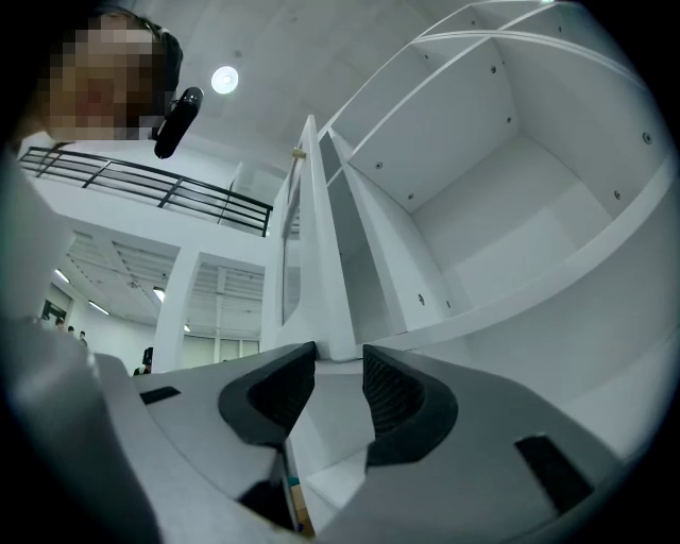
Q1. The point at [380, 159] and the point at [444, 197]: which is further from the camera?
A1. Farther: the point at [444, 197]

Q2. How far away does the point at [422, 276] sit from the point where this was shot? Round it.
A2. The point at [422, 276] sits about 22 cm away.

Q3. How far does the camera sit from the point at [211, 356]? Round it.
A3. Around 401 cm.

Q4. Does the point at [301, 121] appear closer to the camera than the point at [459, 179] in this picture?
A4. No

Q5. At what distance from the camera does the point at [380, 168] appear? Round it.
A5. It's 29 cm away.

